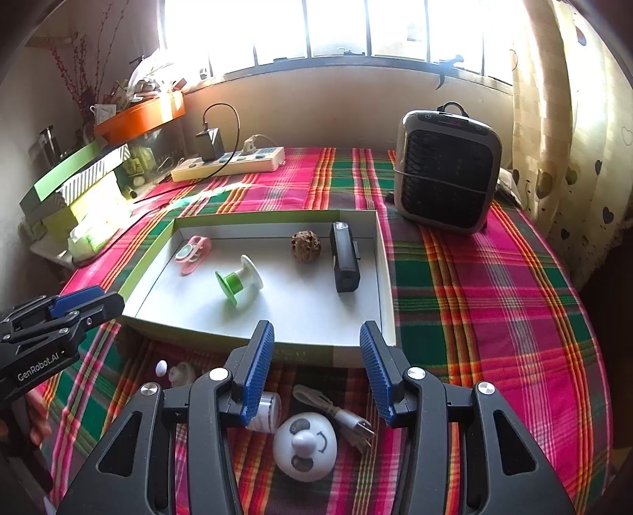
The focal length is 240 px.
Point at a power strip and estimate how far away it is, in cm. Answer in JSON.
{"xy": [230, 164], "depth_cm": 42.0}
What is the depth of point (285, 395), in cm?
14.8
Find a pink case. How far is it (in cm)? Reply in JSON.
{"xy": [196, 249], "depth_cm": 23.8}
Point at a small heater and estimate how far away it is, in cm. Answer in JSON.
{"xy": [447, 170], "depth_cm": 20.7}
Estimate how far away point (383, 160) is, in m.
0.428
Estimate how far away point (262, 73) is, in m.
0.452
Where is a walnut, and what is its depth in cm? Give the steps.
Pixel: (306, 246)
Edge pixels: (306, 230), (306, 262)
Apparent size = 262 − 230 = 32 px
Actual size ≈ 3.0 cm
Distance = focal length × actual size / apparent size = 240 × 3.0 / 32 = 22.5 cm
